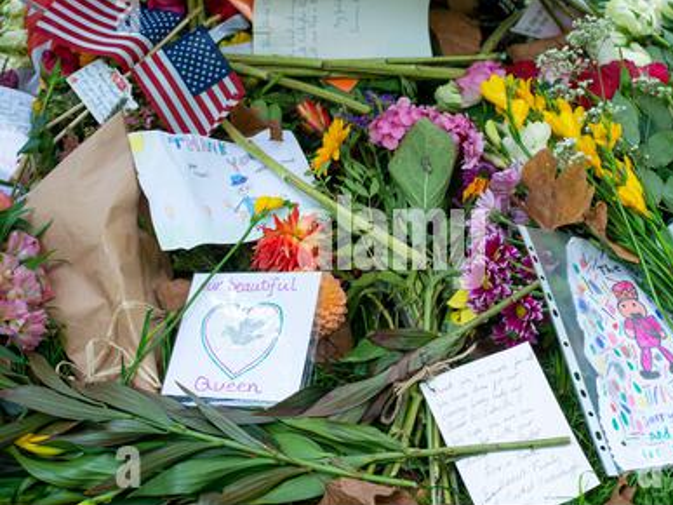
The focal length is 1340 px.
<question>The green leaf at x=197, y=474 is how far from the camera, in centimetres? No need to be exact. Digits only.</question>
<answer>145</answer>
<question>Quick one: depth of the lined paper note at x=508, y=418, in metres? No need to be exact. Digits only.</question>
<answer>1.52</answer>
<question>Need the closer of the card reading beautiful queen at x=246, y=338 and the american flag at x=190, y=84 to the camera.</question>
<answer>card reading beautiful queen</answer>
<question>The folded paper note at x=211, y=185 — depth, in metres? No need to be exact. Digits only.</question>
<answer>1.79</answer>
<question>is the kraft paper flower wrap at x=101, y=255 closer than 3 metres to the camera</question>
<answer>yep</answer>
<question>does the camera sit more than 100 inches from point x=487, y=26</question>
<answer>nope</answer>
